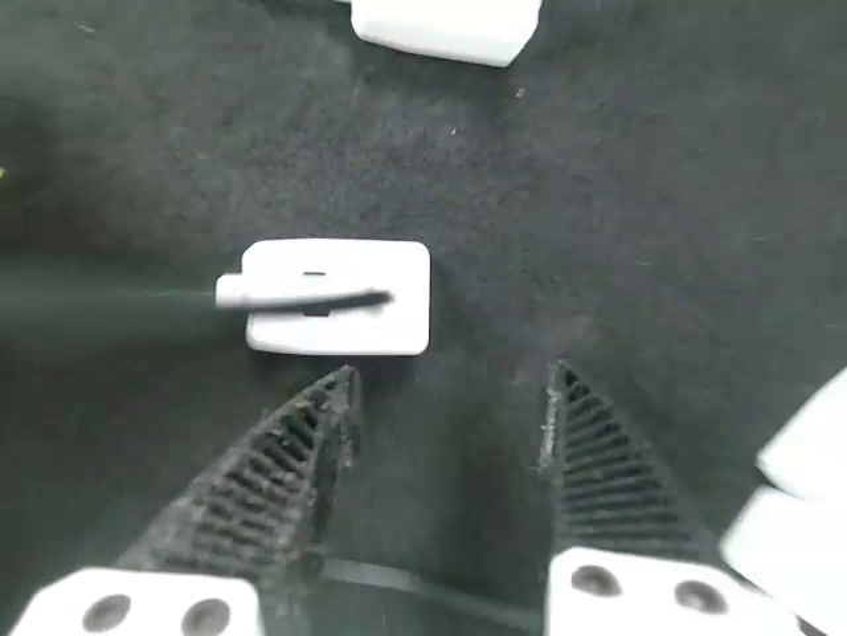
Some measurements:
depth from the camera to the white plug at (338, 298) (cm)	16.4
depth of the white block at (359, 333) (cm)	16.5
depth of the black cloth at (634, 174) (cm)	19.1
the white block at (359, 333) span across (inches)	1.2
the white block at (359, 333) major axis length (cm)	5.8
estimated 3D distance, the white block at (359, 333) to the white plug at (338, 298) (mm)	11
